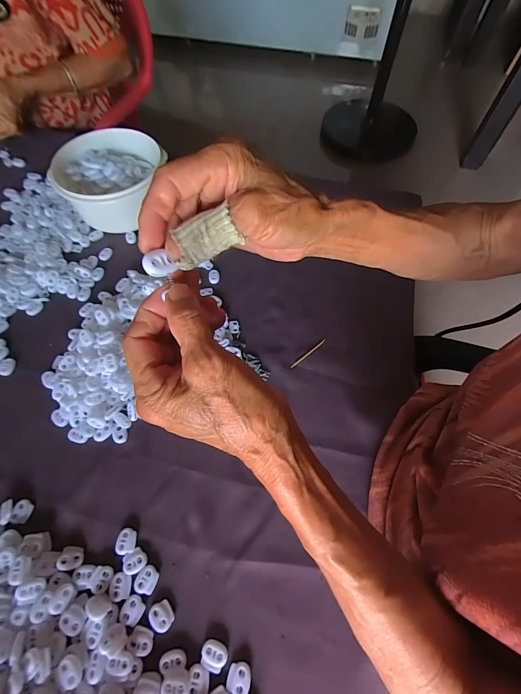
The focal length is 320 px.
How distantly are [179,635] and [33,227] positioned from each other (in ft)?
1.839

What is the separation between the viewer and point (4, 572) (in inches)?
11.35

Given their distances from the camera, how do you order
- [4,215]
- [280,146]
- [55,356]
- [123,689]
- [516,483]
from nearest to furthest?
[516,483]
[123,689]
[55,356]
[4,215]
[280,146]

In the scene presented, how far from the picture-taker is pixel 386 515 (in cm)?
30.8

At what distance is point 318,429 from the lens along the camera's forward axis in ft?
1.195

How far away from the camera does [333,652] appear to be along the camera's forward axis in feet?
0.909

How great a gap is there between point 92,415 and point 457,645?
0.359 m

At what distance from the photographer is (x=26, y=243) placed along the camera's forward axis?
476 mm

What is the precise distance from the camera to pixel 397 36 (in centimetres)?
129.5

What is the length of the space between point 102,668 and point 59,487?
0.160 metres

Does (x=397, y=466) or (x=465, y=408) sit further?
(x=397, y=466)

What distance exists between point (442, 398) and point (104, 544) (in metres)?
0.384

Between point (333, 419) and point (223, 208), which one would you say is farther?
point (333, 419)

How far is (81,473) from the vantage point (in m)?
0.341

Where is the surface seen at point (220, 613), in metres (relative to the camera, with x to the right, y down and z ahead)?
(-0.036, 0.242, 0.289)

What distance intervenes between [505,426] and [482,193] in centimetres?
197.3

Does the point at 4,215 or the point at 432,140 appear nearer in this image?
the point at 4,215

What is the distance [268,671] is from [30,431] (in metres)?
0.336

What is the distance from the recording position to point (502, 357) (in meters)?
0.271

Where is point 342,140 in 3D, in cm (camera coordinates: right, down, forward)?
(39.4, -99.2, 152.6)

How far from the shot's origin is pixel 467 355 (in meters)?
0.427

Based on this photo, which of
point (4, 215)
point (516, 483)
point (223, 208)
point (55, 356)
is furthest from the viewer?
point (4, 215)

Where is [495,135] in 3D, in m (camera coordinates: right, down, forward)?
(0.901, -0.810, 1.218)
